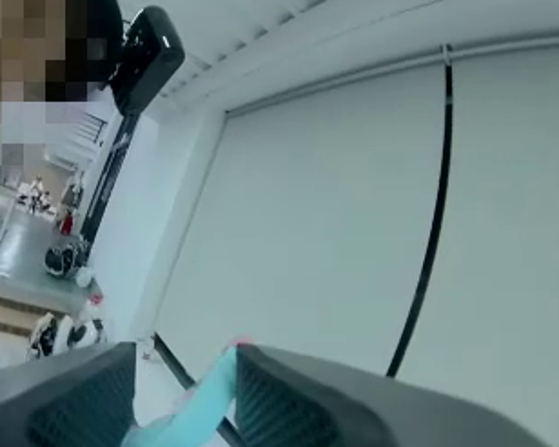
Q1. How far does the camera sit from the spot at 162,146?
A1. roughly 2.76m

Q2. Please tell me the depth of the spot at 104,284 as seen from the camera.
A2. roughly 2.73m

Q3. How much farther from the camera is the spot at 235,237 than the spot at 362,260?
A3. roughly 0.57m

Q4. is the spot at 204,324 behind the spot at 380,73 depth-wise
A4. yes

